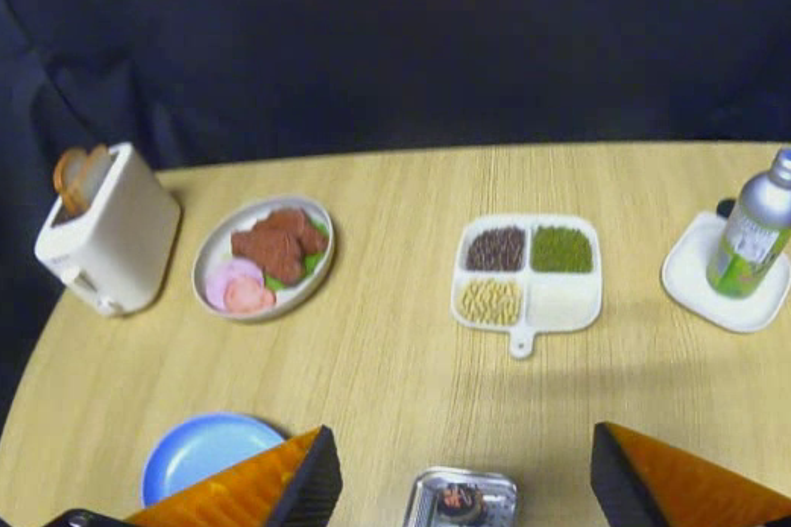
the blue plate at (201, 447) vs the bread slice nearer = the blue plate
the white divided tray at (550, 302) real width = 14.9 cm
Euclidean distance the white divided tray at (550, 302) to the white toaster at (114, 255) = 51.4 cm
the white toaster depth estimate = 50.1 cm
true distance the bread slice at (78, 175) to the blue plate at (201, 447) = 40.5 cm
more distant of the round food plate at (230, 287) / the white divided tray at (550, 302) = the round food plate
